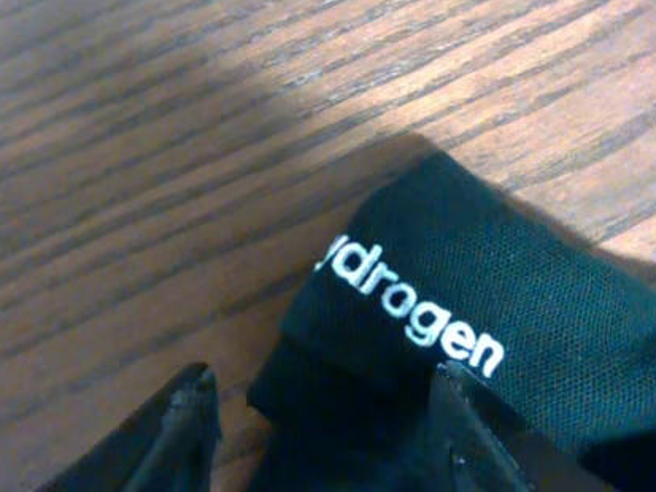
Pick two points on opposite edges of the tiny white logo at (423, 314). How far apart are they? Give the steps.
Real size ≈ 3.9 cm
Edges: (330, 245), (494, 367)
Apparent size = sqrt((494 - 330)^2 + (367 - 245)^2) = 204 px
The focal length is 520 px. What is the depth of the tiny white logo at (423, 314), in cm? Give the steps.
Distance from the camera = focal length * real size / apparent size = 520 * 3.9 / 204 = 9.9 cm
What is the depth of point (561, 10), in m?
0.127
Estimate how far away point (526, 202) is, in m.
0.121
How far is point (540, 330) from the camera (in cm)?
10.1
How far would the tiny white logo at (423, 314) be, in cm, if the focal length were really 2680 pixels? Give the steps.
Distance from the camera = focal length * real size / apparent size = 2680 * 3.9 / 204 = 51.2 cm
